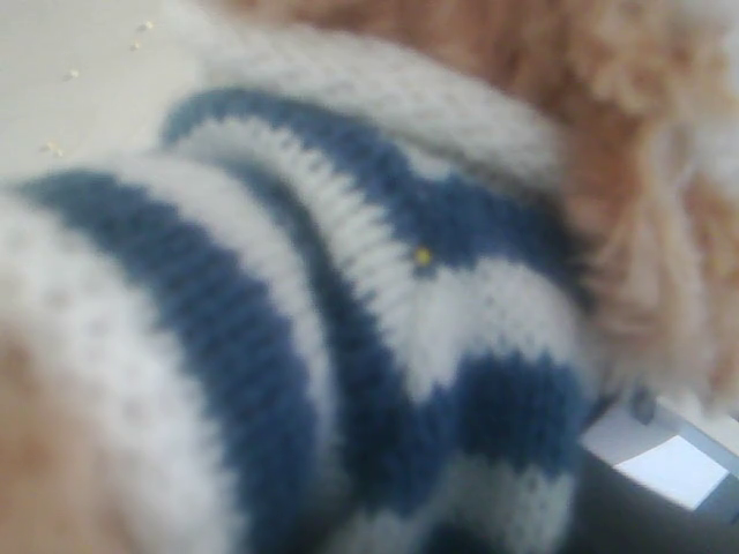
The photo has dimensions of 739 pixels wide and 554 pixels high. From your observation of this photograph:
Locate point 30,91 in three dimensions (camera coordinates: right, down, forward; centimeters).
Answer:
(-9.1, -4.3, 15.6)

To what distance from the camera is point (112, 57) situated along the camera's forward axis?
159mm

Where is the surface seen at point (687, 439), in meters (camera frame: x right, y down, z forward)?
(0.150, 0.088, 0.269)

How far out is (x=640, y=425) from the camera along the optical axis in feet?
0.934

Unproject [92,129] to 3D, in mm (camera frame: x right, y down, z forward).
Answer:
(-79, -35, 165)

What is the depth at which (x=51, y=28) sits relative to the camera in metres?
0.150

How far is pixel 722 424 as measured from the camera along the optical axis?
0.261 meters

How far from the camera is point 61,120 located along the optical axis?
161mm

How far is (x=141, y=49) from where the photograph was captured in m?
0.162

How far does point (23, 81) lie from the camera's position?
0.505ft

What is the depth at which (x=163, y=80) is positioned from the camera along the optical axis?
17.0 cm

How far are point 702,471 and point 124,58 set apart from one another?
291 mm

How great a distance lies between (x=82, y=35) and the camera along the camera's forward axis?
0.153 metres
